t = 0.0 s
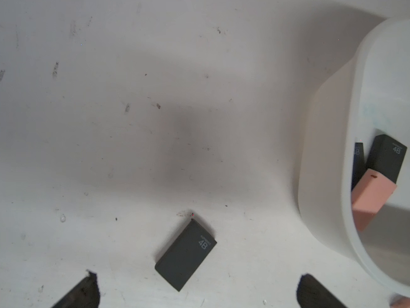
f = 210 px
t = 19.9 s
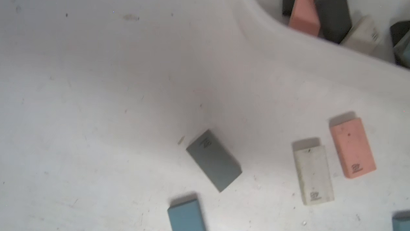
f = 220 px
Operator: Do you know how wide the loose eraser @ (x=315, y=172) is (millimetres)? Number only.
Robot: 26
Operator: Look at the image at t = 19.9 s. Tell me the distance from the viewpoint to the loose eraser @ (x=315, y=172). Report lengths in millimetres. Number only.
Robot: 183
